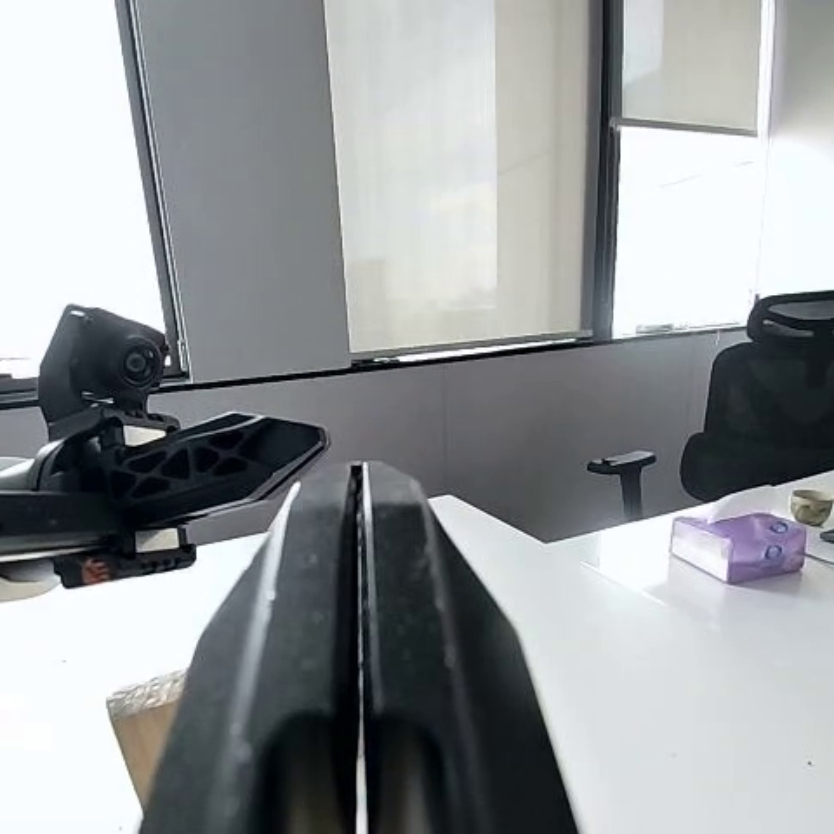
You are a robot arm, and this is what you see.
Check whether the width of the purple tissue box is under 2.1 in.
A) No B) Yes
A)
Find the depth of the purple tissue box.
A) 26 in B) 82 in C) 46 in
A)
